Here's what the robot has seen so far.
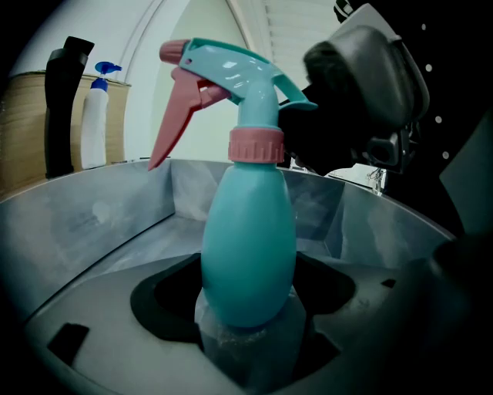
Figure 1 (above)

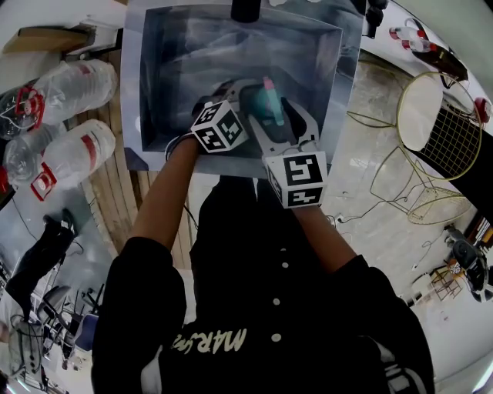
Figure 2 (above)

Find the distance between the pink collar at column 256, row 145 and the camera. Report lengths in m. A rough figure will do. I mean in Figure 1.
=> 0.06 meters.
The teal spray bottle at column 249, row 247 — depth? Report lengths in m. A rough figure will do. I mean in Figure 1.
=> 0.06 meters.
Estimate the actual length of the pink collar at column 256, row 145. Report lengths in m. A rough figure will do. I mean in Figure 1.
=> 0.03 meters.
